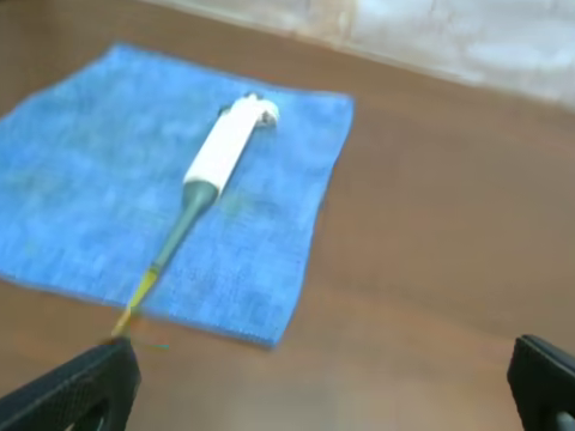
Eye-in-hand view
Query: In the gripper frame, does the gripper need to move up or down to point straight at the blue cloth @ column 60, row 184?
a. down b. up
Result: a
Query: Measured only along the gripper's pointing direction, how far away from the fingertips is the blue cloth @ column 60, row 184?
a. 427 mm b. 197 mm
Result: b
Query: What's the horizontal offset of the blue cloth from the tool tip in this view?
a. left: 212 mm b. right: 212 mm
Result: a
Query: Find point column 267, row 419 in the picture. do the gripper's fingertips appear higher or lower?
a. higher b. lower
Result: a
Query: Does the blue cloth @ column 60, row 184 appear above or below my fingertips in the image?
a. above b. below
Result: a
